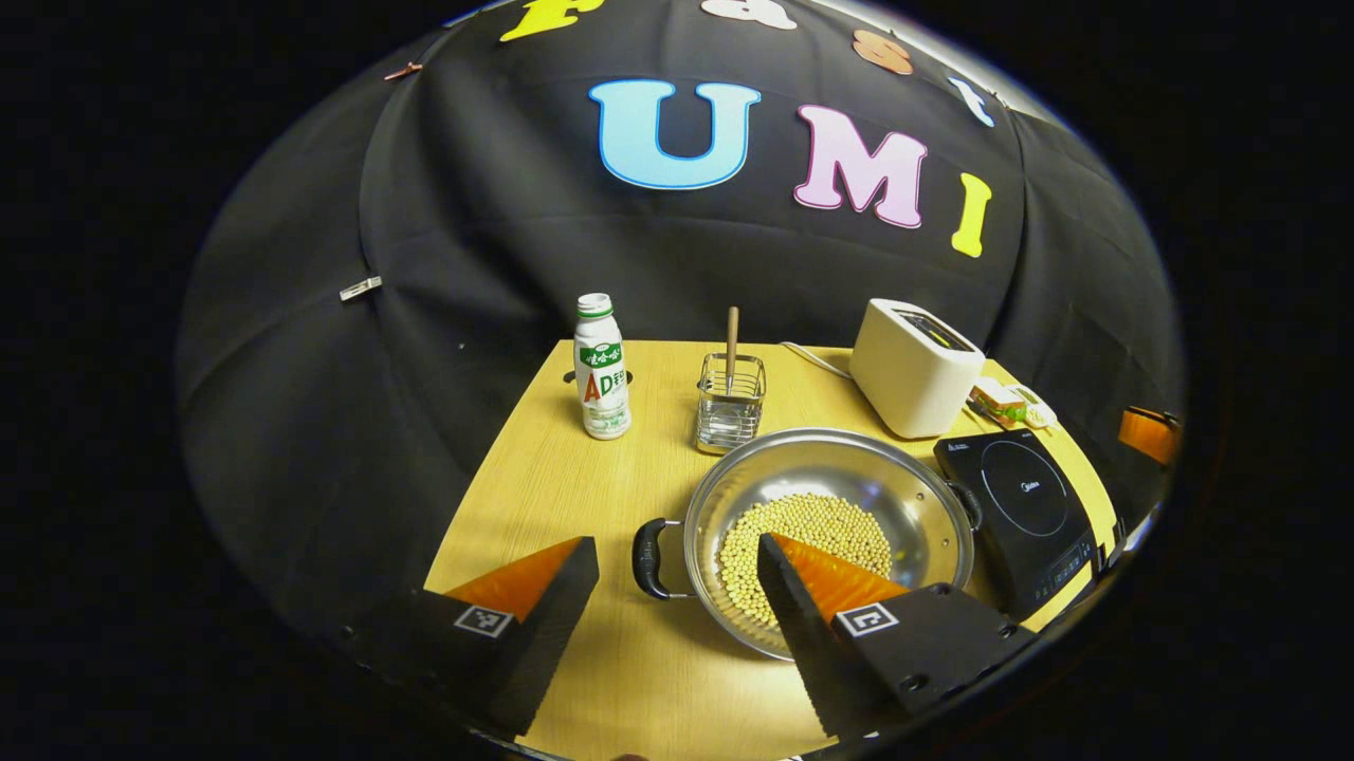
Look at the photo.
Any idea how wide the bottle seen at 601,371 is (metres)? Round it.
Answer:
0.06 metres
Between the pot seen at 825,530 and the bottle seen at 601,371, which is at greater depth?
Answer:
the bottle
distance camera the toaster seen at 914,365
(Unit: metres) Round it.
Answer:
0.39 metres
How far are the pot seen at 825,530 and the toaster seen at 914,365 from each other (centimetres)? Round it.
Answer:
28 centimetres
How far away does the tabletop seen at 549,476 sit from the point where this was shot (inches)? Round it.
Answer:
14 inches
